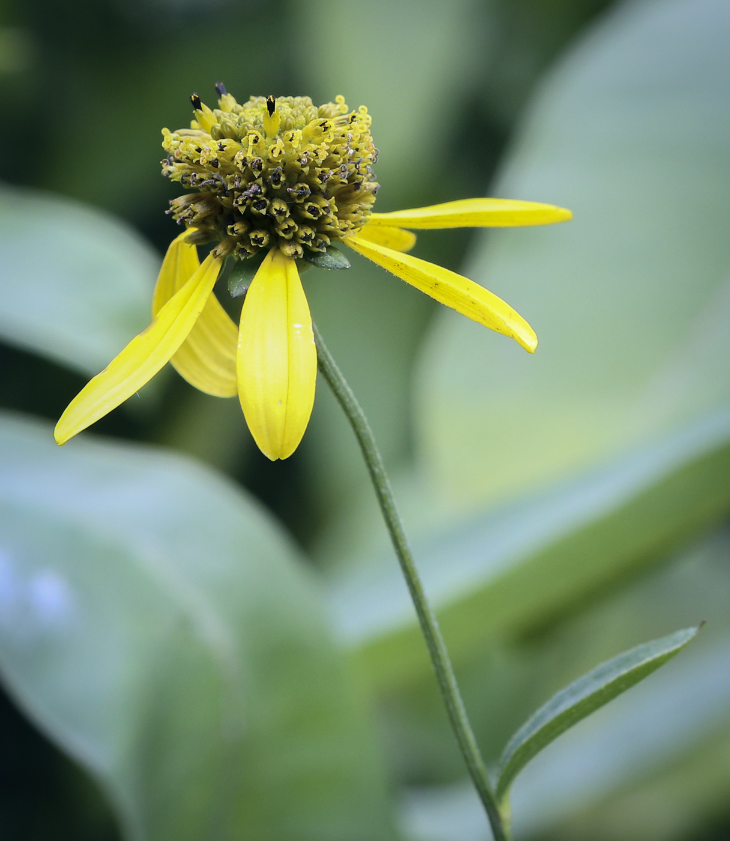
Edge to edge, the green disc floret spans 1.9 cm.
distance from the drooping petal at (275, 357) to the yellow flower at (290, 228) is roughly 1.7 cm
The camera is separated from the drooping petal at (275, 357) by 10.1 cm.
